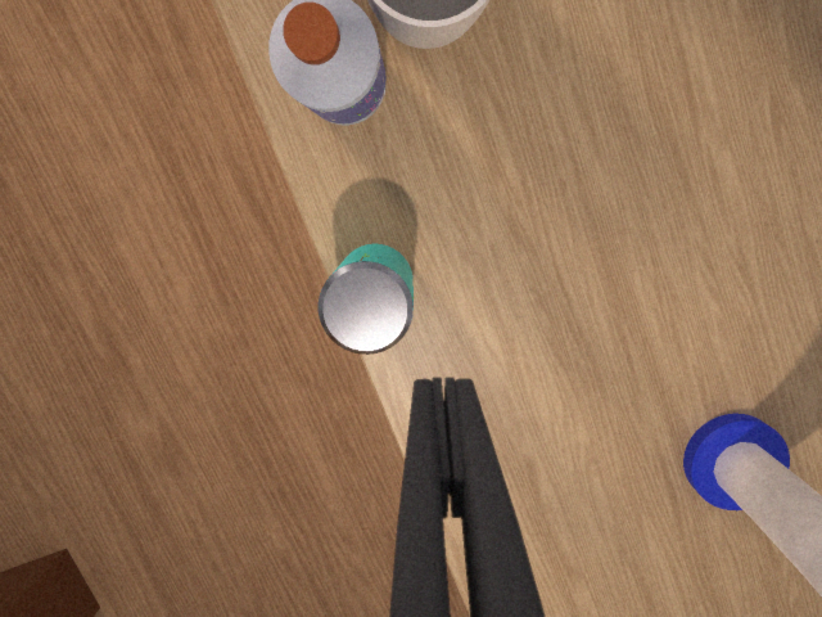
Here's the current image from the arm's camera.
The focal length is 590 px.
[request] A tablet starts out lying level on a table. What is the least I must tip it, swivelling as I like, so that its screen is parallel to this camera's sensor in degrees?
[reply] 12
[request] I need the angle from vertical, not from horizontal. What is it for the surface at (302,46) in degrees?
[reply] 90
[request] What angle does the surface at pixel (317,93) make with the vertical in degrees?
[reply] 33
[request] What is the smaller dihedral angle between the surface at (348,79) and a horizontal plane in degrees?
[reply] 57
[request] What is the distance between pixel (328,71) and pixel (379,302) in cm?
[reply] 14.9
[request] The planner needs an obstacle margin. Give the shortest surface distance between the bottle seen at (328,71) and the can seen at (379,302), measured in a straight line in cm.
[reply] 10.1
